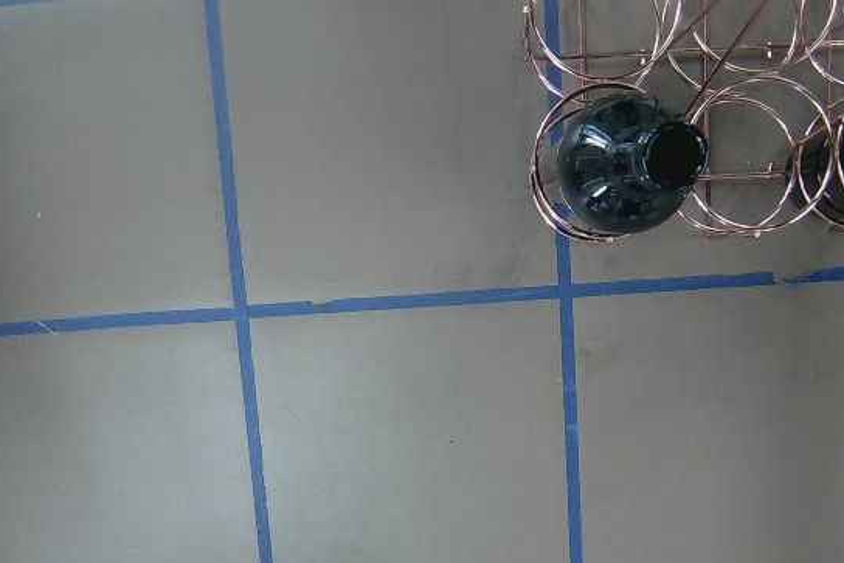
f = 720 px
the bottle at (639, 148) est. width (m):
0.08
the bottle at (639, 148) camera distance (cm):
28
